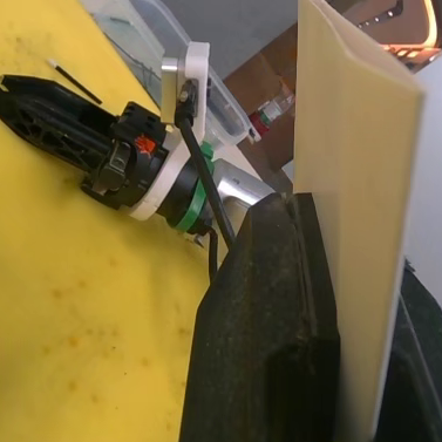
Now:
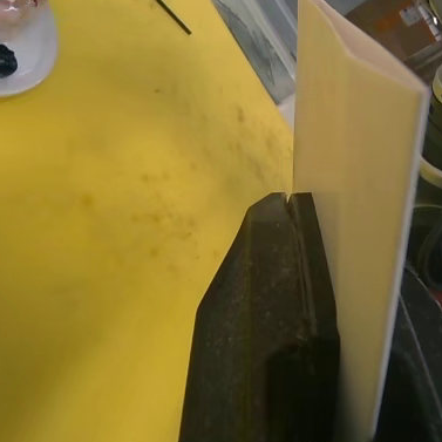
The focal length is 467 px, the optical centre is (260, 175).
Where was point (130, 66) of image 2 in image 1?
[32, 158]
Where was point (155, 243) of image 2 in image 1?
[73, 372]
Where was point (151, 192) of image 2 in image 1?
[65, 310]
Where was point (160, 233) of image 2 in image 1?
[78, 359]
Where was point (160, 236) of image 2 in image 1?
[78, 361]
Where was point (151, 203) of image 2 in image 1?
[66, 323]
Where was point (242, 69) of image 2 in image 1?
hidden
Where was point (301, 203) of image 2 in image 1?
on the gripper
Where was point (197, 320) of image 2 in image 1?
on the gripper
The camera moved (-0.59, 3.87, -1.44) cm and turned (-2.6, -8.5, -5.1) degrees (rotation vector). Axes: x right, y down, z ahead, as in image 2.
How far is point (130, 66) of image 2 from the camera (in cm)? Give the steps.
Match in image 1: (32, 158)
Lens distortion: small
Without the rotation = (32, 158) rotated by (2.6, 8.5, 5.1) degrees = (115, 122)
Disparity in y = 122 − 66 = 56 px
Pixels from centre = 122 − 175 = -53 px
Depth = (focal length × move down − pixels from centre × move ahead) ÷ disparity = (467 × 3.87 − (-53) × (-1.44)) ÷ 56 = (1807.29 − 76.32) ÷ 56 = 1730.97 ÷ 56 = 30.9 cm
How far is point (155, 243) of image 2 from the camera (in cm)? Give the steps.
Match in image 1: (73, 372)
Lens distortion: small
Without the rotation = (73, 372) rotated by (2.6, 8.5, 5.1) degrees = (137, 326)
Disparity in y = 326 − 243 = 83 px
Pixels from centre = 326 − 175 = 151 px
Depth = (focal length × move down − pixels from centre × move ahead) ÷ disparity = (467 × 3.87 − 151 × (-1.44)) ÷ 83 = (1807.29 − (-217.44)) ÷ 83 = 2024.73 ÷ 83 = 24.4 cm
